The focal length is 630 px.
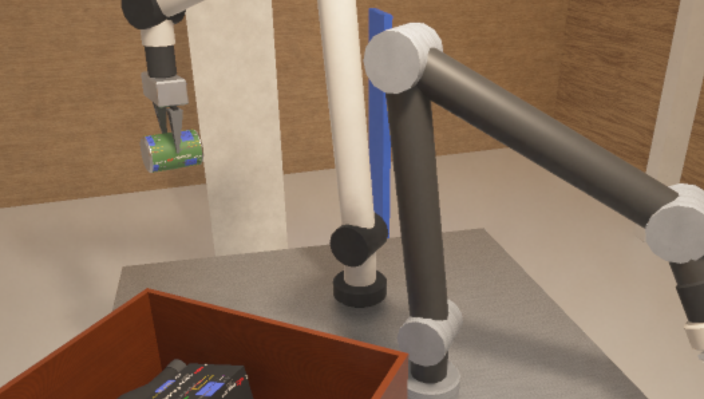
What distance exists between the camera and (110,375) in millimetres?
849

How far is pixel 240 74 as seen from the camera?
2266 millimetres

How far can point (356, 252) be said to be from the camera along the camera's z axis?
3.690 feet

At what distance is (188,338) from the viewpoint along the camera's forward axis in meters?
0.896

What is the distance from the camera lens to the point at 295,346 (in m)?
0.813

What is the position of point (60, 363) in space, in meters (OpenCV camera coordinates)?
(-0.357, 0.201, 0.768)

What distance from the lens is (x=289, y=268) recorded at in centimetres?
131.3

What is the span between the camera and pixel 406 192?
2.662 ft

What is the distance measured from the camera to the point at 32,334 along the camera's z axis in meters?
2.217

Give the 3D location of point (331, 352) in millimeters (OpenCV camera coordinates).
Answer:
(-26, 195, 791)

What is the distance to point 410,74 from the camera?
0.742 metres
